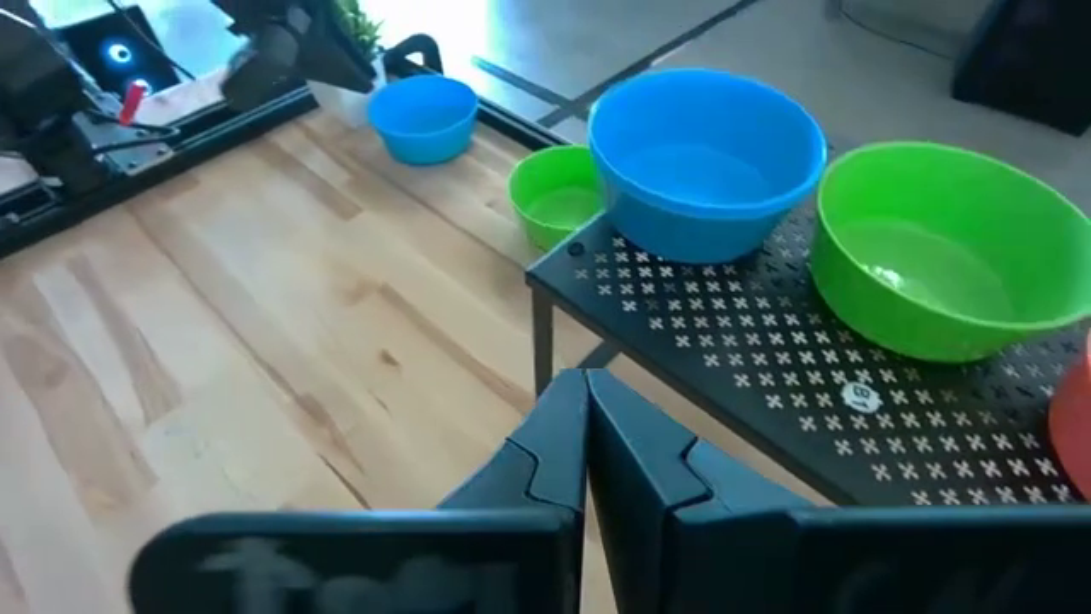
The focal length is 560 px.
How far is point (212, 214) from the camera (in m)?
0.561
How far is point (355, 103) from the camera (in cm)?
63.4
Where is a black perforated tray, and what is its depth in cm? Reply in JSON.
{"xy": [899, 432], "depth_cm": 23.3}
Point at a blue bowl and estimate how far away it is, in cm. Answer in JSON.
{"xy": [706, 144], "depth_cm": 33.6}
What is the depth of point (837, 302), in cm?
26.2
